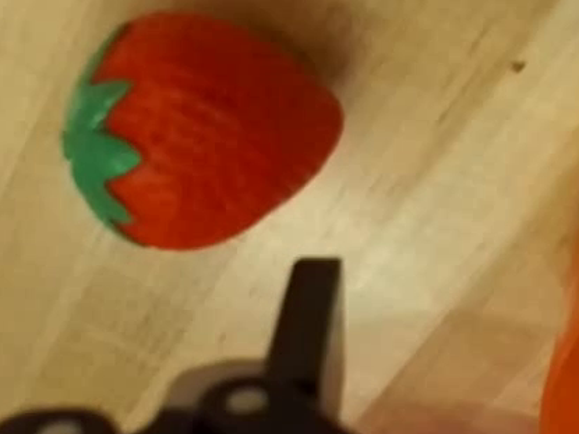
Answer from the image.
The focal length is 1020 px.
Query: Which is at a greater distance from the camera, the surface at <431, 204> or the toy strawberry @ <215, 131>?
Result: surface at <431, 204>
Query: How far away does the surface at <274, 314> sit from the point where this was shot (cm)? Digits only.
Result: 25.7
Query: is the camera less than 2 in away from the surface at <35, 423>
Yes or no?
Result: No
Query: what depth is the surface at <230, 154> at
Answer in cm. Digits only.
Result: 18.3
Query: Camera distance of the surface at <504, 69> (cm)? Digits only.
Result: 20.9
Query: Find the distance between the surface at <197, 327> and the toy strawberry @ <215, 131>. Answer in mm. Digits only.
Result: 93
